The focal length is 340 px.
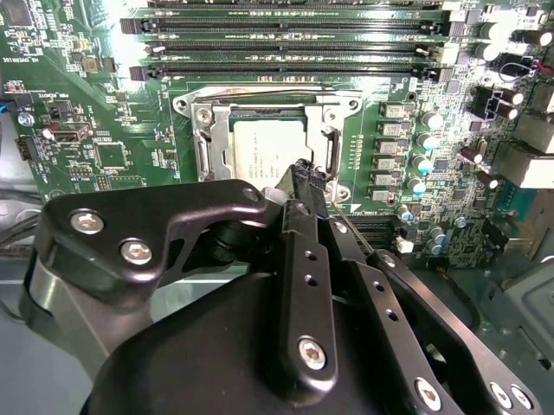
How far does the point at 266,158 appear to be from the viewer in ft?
0.64

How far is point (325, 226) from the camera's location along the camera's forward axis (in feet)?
0.41

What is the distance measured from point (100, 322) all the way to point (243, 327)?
0.03 meters

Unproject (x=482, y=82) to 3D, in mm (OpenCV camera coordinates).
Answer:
(112, -67, 183)

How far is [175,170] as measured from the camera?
206mm

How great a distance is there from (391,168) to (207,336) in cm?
16.3

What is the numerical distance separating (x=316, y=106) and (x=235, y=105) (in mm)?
43

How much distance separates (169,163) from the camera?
20.4 cm

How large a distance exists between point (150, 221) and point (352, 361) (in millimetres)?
56

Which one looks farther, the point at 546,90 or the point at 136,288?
the point at 546,90

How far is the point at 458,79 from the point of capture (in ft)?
0.60

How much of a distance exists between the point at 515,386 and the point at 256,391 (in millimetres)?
63

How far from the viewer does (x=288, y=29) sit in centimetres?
16.7

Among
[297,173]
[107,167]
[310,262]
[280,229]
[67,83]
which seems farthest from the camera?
[107,167]

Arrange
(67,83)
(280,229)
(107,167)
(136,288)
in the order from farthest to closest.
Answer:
(107,167)
(67,83)
(280,229)
(136,288)

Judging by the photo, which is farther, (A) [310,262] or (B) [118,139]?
(B) [118,139]

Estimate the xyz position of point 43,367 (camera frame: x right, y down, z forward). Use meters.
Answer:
(-0.124, 0.087, 0.181)

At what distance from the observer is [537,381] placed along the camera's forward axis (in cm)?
16.8

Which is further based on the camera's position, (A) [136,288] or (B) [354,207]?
(B) [354,207]

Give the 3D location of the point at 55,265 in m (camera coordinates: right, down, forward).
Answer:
(-0.044, 0.012, 0.068)

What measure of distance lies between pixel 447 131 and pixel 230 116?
0.12 m

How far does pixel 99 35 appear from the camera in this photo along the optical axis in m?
0.17

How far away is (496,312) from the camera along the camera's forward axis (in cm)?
20.2
